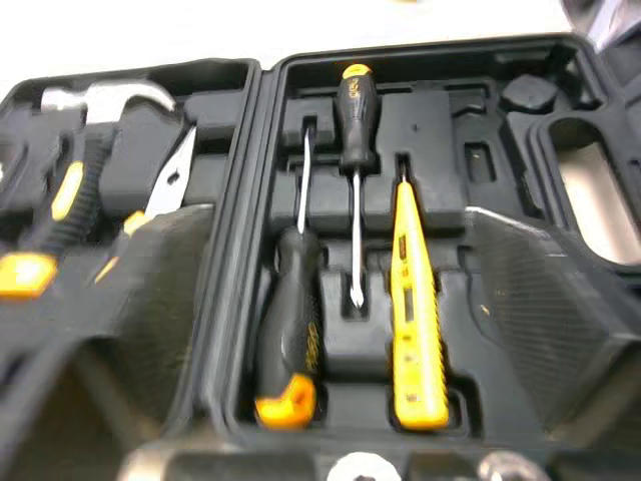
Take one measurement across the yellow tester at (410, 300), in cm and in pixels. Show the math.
Physical span ≈ 1.8 cm
Edge pixels: (392, 302), (436, 298)
Span in the image = √((436 - 392)² + (302 - 298)²) = 44 px
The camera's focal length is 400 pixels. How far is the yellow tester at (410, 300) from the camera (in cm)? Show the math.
Depth = focal length × physical span / span in the image = 400 × 1.8 / 44 = 16.4 cm
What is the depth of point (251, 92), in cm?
24.3
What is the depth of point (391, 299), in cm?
17.1
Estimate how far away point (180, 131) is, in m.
0.239
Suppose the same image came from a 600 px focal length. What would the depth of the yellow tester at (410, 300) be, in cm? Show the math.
Depth = focal length × physical span / span in the image = 600 × 1.8 / 44 = 24.5 cm
